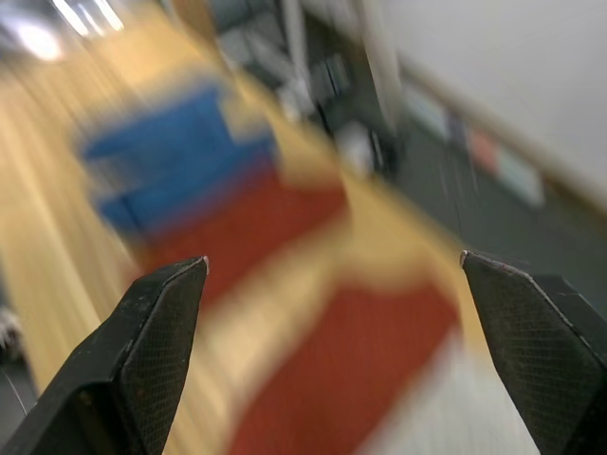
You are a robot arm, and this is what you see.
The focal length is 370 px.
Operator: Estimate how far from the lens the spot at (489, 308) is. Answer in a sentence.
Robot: I'd say 90 mm.
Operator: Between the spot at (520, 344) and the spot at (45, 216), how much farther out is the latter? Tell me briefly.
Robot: By about 285 mm.
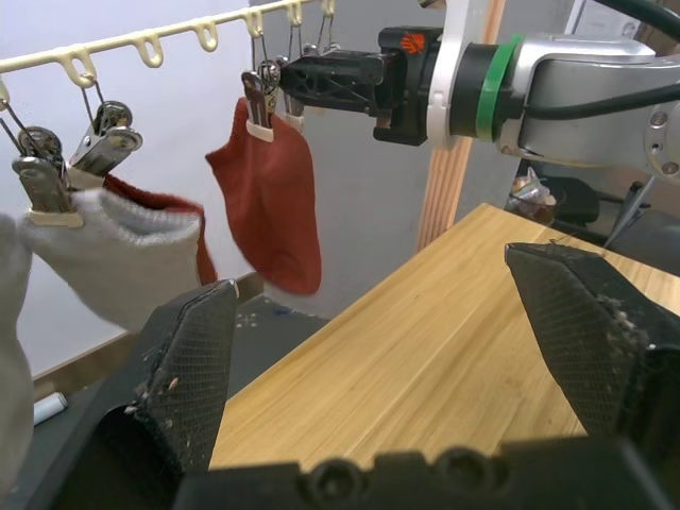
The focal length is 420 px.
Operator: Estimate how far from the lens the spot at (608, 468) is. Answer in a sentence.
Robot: I'd say 50 mm.
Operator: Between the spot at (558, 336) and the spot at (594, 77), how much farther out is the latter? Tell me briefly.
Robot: By about 113 mm.
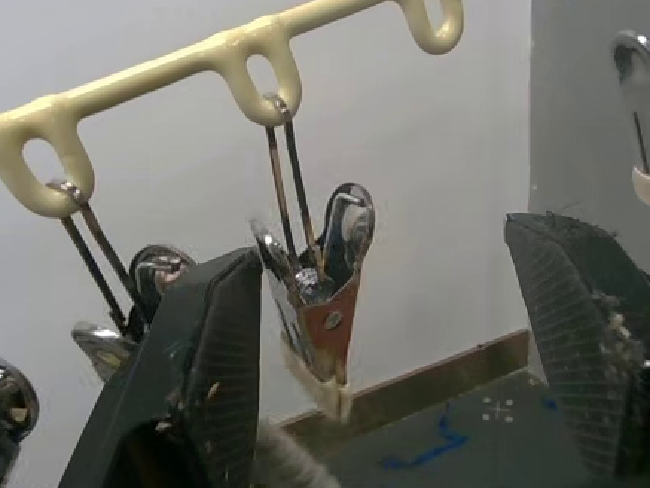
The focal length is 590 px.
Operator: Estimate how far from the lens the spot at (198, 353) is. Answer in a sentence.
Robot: I'd say 73 mm.
